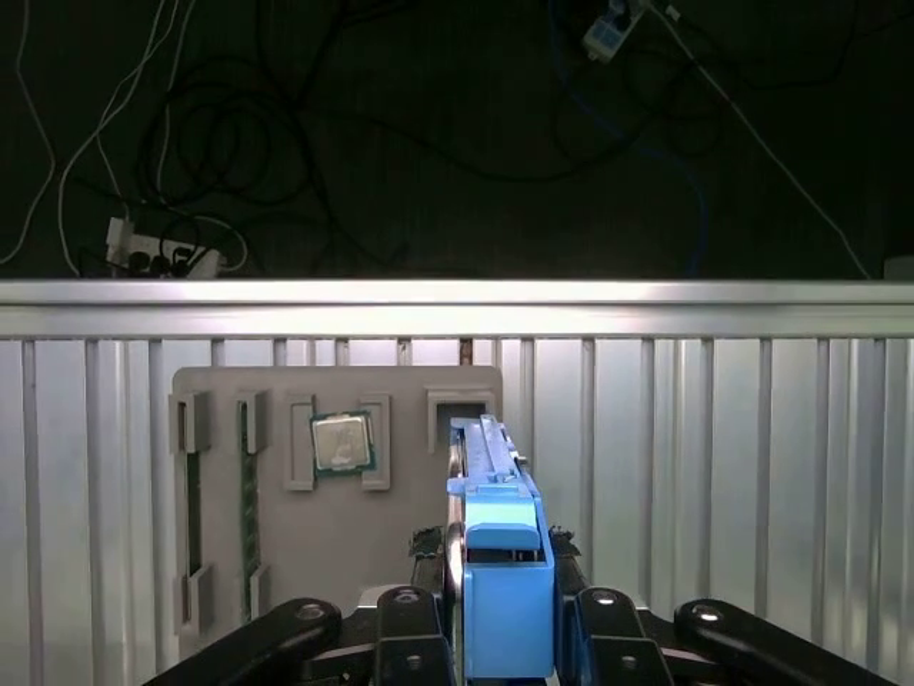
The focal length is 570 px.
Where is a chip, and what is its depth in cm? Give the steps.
Pixel: (342, 442)
Opposite edges: (312, 446), (372, 440)
Apparent size = √((372 − 312)² + (446 − 440)²) = 60 px
Physical size ≈ 3.6 cm
Distance = focal length × physical size / apparent size = 570 × 3.6 / 60 = 34.2 cm
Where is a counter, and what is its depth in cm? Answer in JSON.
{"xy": [713, 473], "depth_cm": 37.4}
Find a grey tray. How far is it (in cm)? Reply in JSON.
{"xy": [359, 543], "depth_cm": 35.9}
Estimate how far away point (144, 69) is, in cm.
117.3
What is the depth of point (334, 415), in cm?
34.4
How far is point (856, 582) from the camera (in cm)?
38.0
